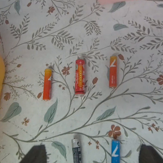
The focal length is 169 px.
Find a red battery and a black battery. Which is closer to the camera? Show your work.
Red battery: at (80, 76), depth ≈ 23.9 cm
Black battery: at (77, 159), depth ≈ 20.7 cm
Comparison: 20.7 < 23.9
Closer to the camera: black battery
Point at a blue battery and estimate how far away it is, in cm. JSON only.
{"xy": [114, 162], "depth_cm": 20.1}
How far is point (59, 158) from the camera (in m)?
0.218
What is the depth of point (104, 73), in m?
0.248
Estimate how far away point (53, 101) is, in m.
0.246
